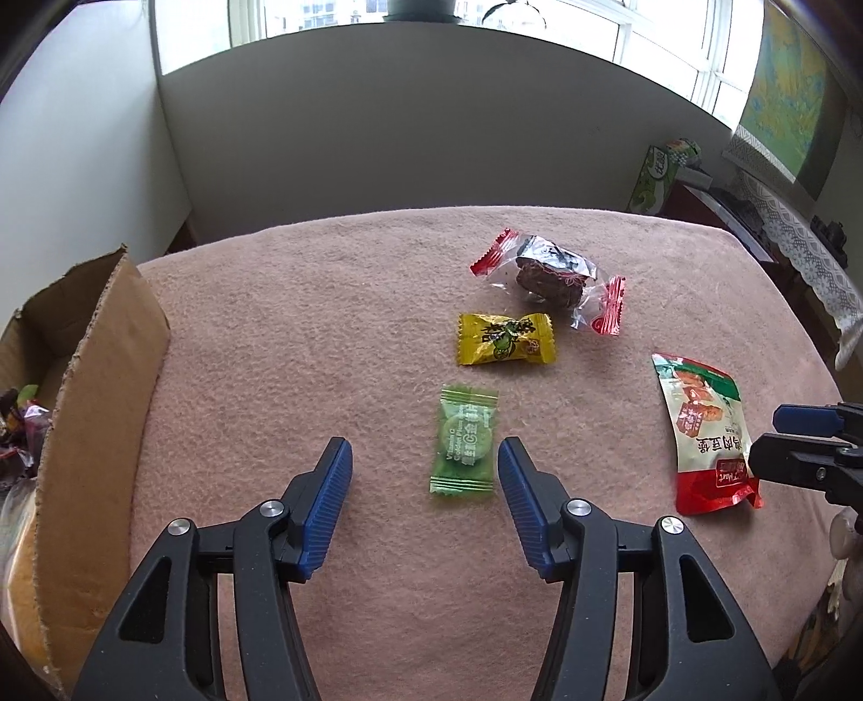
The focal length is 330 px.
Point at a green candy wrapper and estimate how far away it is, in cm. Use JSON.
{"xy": [465, 414], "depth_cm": 13.7}
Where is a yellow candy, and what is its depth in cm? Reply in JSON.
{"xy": [486, 339], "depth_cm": 16.0}
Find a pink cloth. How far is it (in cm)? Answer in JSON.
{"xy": [313, 332], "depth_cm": 16.6}
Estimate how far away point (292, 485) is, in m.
0.088
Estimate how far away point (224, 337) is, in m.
0.160
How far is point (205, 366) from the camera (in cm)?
14.9
